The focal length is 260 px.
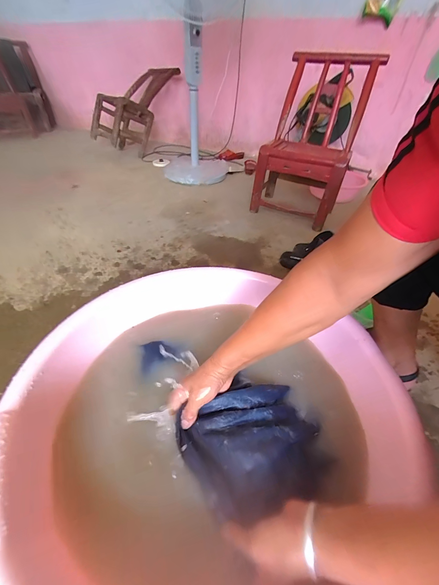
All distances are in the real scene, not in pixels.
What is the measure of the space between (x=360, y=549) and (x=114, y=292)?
1.689ft

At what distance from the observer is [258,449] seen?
1.212ft

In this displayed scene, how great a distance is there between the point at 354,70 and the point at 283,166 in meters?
0.806

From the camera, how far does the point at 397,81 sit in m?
1.474

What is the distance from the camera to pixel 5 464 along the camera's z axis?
293 millimetres

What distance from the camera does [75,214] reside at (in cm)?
121.5

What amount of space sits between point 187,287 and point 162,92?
1963 millimetres

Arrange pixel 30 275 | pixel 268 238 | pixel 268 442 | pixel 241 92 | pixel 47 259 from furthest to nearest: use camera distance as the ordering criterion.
pixel 241 92, pixel 268 238, pixel 47 259, pixel 30 275, pixel 268 442

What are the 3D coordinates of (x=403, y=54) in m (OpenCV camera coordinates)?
(1.001, -1.295, 1.408)

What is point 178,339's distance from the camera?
554 mm

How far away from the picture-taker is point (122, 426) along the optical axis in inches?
16.70

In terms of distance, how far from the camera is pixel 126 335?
1.796 ft

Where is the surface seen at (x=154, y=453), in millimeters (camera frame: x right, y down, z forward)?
(-98, 245, 394)

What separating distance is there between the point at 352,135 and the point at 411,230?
1162mm

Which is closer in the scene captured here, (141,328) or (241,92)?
(141,328)

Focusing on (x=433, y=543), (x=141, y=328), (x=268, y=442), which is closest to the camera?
(x=433, y=543)

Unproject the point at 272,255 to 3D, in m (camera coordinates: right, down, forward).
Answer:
(0.213, -0.147, 1.040)

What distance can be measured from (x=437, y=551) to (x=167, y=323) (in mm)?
498

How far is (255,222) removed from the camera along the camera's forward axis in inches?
50.48

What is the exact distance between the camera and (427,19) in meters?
1.315

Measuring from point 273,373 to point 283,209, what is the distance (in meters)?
0.959

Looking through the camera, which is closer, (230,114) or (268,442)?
(268,442)

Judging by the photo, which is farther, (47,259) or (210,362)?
(47,259)
